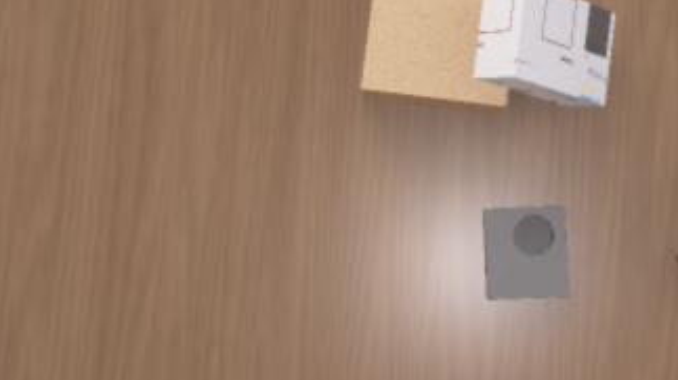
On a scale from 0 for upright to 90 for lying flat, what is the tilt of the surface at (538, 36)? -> 44 degrees
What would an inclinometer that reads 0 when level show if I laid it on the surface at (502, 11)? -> 44 degrees
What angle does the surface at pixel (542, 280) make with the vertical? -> 90 degrees
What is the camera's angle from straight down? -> 5 degrees
